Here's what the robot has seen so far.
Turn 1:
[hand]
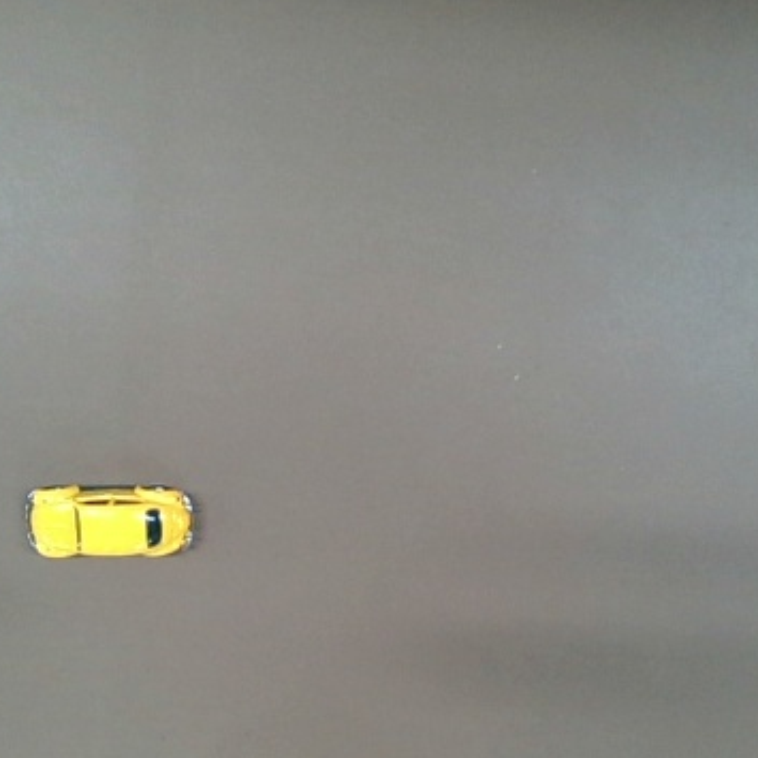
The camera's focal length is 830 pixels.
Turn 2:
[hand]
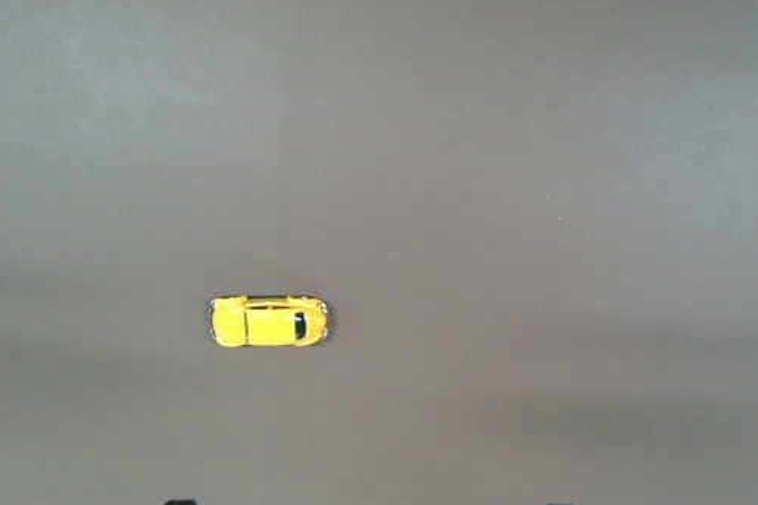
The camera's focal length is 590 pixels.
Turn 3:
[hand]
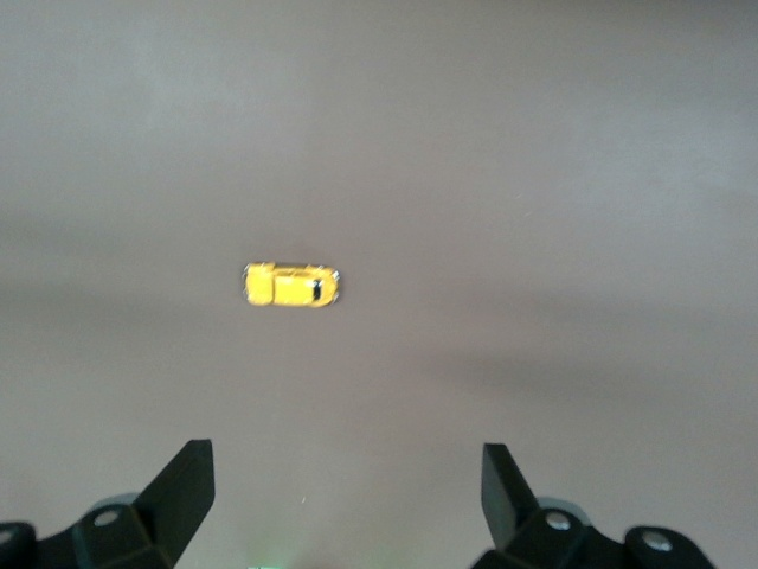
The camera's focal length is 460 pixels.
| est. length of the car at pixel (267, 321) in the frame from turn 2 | 10.7 centimetres |
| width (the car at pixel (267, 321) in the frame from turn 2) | 4.6 centimetres |
